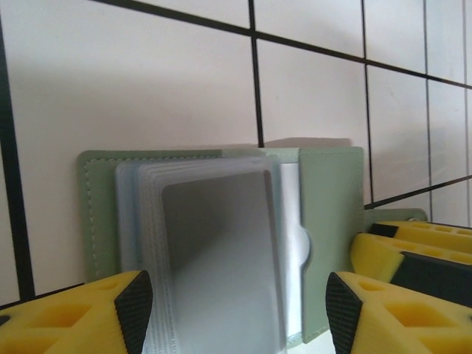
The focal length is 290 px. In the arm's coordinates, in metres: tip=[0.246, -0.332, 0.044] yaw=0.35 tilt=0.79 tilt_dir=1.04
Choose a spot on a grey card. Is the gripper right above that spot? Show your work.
Grey card: pixel (217, 251)
Going straight down, the gripper lands at: (198, 266)
Gap right in the picture: about 0.008 m
Gap up in the picture: about 0.005 m
Picture right, in the arm's axes = (cos(yaw), sin(yaw)) = (cos(0.35), sin(0.35)) = (0.939, 0.343)
Picture up, in the arm's axes = (-sin(yaw), cos(yaw)) = (-0.343, 0.939)
Move = gap right * picture right + gap up * picture up = 0.008 * (0.939, 0.343) + 0.005 * (-0.343, 0.939) = (0.006, 0.007) m
Target = tip + move = (0.246, -0.332) + (0.006, 0.007) = (0.252, -0.325) m
Length of the move = sqrt(0.006^2 + 0.007^2) = 0.009 m
Lined up (within 0.02 m)? 0.009 < 0.02, so yes
